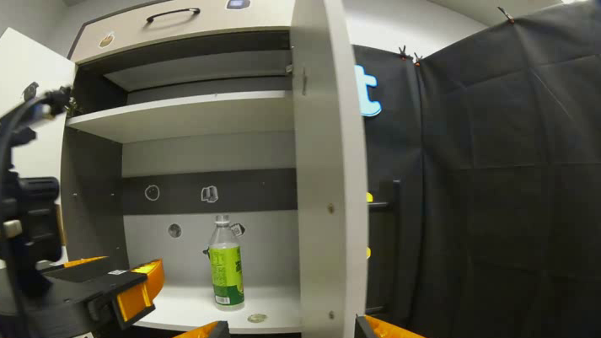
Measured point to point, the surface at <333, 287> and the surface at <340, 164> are 11 cm apart.
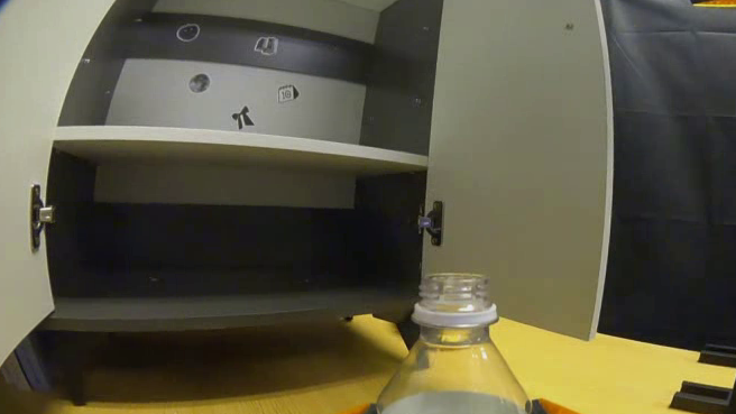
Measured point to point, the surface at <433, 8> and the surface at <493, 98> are 30 cm apart.
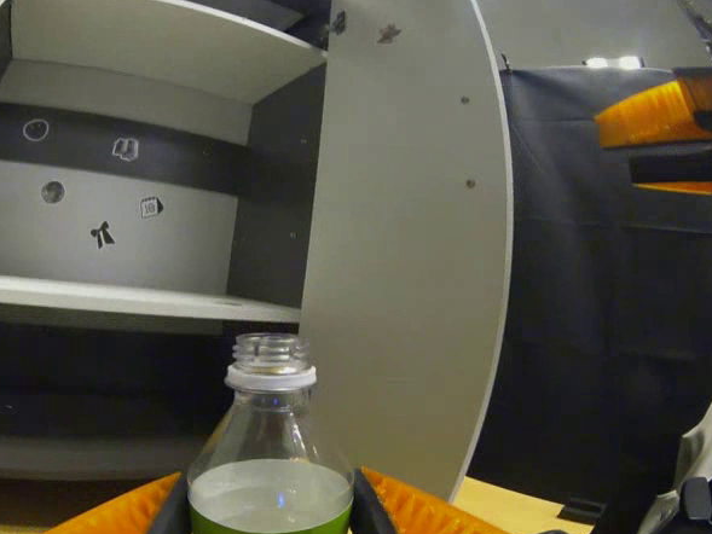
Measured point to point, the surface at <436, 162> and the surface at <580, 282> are 93 cm apart.
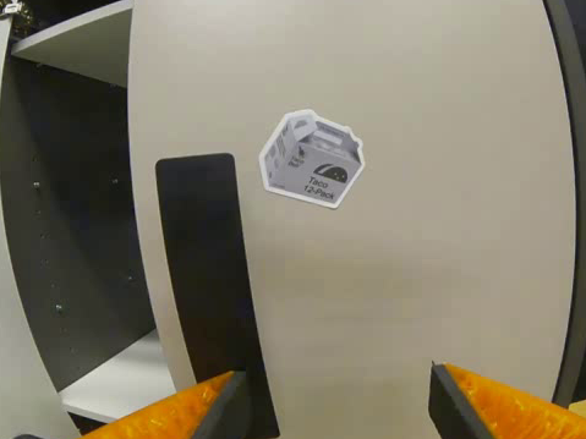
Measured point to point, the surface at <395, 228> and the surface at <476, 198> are 5 cm apart.
